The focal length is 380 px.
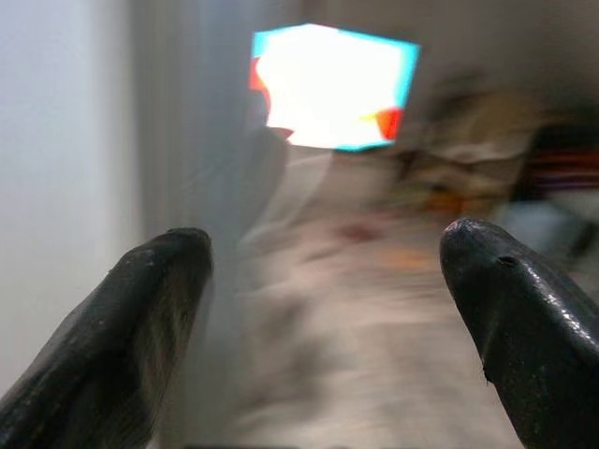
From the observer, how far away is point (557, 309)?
0.203 feet

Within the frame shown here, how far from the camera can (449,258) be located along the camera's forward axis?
0.099 meters

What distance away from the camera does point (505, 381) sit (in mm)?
75

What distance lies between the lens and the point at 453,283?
0.340 feet

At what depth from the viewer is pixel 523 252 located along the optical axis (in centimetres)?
7.7

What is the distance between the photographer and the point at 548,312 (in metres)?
0.063

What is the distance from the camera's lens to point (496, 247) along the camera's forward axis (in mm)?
83
